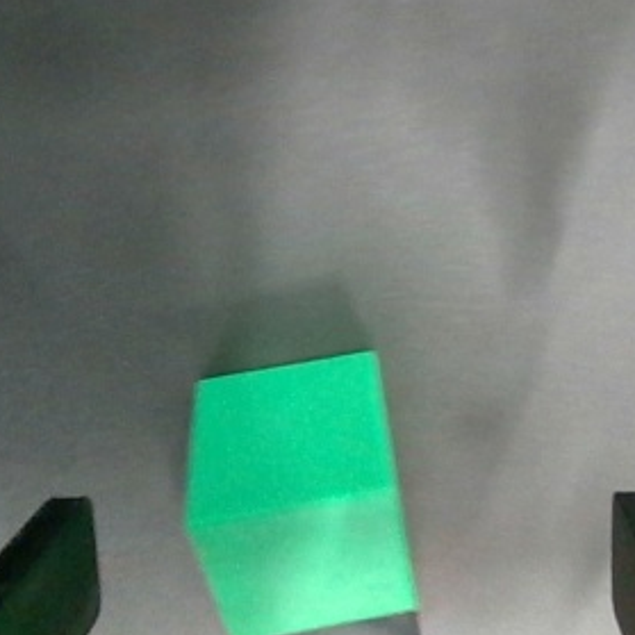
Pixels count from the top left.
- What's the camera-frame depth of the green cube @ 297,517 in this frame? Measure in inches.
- around 5.7 inches
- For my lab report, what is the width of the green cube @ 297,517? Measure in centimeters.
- around 3.4 centimeters
